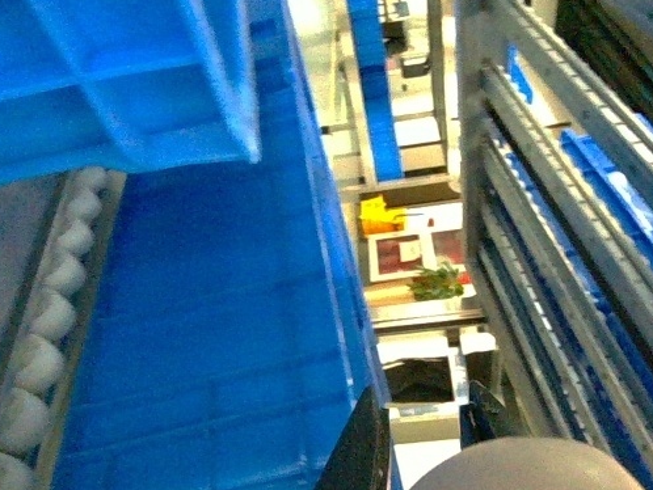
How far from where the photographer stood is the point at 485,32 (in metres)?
0.870

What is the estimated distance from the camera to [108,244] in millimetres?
420

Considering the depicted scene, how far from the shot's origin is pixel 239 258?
1.254 ft

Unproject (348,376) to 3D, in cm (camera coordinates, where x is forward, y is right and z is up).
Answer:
(30.7, 1.3, -7.8)

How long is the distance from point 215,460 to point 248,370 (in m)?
0.055

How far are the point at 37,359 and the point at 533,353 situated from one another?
1010 mm

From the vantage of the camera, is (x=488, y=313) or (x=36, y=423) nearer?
(x=36, y=423)

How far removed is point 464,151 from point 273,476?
945 millimetres

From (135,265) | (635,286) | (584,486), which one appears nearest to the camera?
(584,486)

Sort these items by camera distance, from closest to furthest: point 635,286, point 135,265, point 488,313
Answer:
point 135,265 → point 635,286 → point 488,313

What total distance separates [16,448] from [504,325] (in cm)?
112.9

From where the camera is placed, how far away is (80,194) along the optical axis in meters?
0.439

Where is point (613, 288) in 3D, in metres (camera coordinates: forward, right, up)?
(0.699, 0.396, -0.061)

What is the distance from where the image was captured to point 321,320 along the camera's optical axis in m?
0.329

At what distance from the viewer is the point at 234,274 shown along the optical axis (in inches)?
14.63

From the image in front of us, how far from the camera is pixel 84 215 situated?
42.9cm

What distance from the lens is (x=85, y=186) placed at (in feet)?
1.471

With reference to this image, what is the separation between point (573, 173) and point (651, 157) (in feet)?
0.739

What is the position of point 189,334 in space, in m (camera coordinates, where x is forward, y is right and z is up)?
(0.337, -0.085, -0.057)

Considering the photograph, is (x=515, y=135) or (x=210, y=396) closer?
(x=210, y=396)

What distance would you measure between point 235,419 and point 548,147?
2.236 feet

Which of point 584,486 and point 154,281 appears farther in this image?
point 154,281

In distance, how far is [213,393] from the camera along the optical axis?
0.302m
